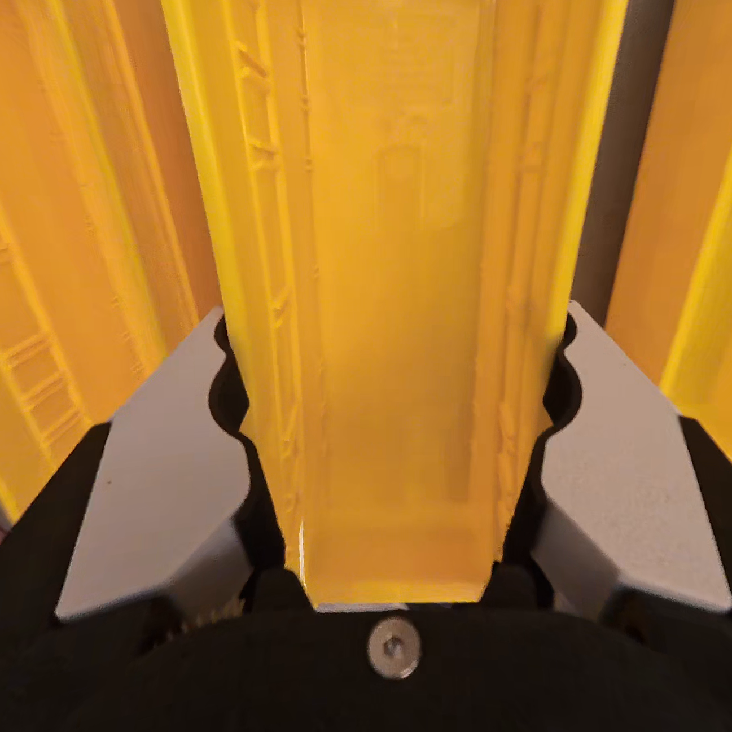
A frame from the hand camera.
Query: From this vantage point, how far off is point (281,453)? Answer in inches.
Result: 6.9 in
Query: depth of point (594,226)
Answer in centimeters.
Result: 25.0 cm
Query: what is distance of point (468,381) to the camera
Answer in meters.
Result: 0.248 m
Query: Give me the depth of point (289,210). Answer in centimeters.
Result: 17.2 cm
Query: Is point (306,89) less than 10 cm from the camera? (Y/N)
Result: N
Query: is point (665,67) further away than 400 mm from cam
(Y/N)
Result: N
